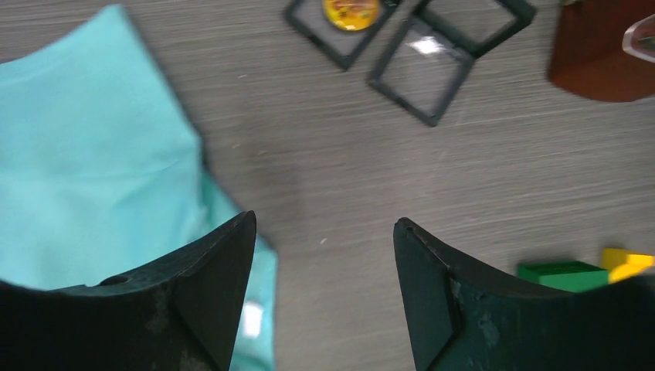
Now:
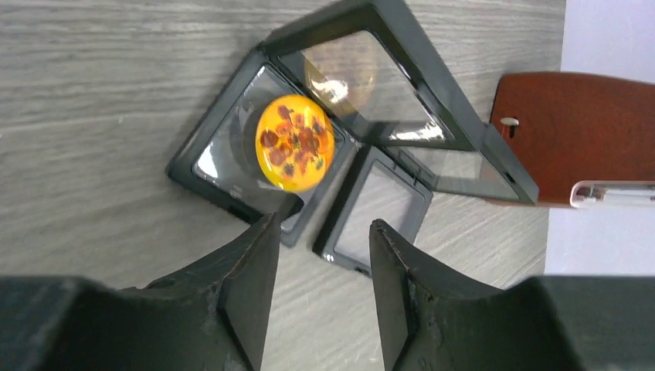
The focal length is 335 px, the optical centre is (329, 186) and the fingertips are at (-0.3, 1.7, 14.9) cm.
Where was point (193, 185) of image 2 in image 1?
[294, 22]
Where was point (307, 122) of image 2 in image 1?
out of view
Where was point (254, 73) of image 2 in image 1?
out of view
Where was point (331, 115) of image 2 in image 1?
out of view
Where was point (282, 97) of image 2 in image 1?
out of view
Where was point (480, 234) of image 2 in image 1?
[557, 121]
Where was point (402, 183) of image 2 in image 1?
[441, 44]
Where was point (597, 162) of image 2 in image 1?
out of view
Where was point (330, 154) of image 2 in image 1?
[375, 12]
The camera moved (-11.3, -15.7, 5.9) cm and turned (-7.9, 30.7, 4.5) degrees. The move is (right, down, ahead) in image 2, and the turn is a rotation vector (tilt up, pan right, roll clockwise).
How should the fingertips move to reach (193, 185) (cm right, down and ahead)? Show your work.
Match in image 1: (294, 22)
Lens distortion: small
With the camera's turn undone = (294, 22) rotated by (7.9, -30.7, -4.5) degrees = (41, -83)
Disparity in y = -83 - 185 = -268 px
Pixels from centre = -83 - 186 = -269 px
Depth = (focal length × move down - pixels from centre × move ahead) / disparity = (335 × (-15.7) - (-269) × 5.9) / (-268) = (-5259.5 - (-1587.1)) / (-268) = -3672.4 / (-268) = 13.7 cm
Right of the camera = (x - centre x) × depth / focal length = (193 - 329) × 13.7 / 335 = -5.6 cm
Down from the camera = (y - centre y) × depth / focal length = (185 - 186) × 13.7 / 335 = 0.0 cm
From the fingertips = (right, down, depth) - fingertips = (-5.6, 0.0, 13.7) - (-0.3, 1.7, 14.9) = (-5.3, -1.7, -1.2) cm
Would closing now pinch that exact spot? no
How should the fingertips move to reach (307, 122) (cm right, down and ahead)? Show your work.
Match in image 1: out of view, so can't triangulate
Estimated depth ≈ 15.3 cm
Right of the camera = (x - centre x) × depth / focal length = (307 - 329) × 15.3 / 335 = -1.0 cm
Down from the camera = (y - centre y) × depth / focal length = (122 - 186) × 15.3 / 335 = -2.9 cm
From the fingertips = (right, down, depth) - fingertips = (-1.0, -2.9, 15.3) - (-0.3, 1.7, 14.9) = (-0.7, -4.6, 0.4) cm
Would closing now pinch that exact spot? no
